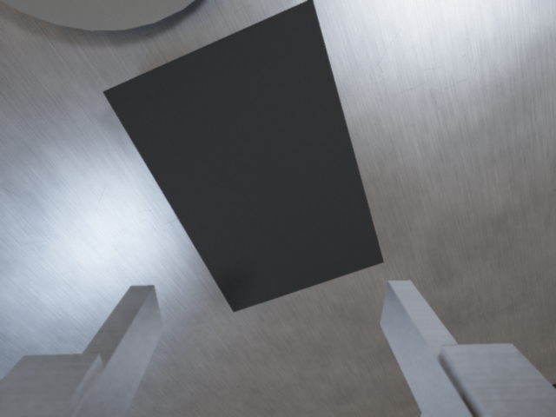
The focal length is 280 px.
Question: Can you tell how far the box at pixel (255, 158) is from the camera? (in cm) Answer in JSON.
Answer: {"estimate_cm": 18.9}

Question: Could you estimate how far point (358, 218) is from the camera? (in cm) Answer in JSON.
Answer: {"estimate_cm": 21.1}

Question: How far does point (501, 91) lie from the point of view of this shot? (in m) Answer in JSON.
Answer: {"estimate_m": 0.214}

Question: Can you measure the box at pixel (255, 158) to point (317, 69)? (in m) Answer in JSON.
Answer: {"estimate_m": 0.067}

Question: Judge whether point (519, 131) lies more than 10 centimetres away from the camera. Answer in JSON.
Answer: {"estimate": true}

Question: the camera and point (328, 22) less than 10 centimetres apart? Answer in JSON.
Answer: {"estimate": false}

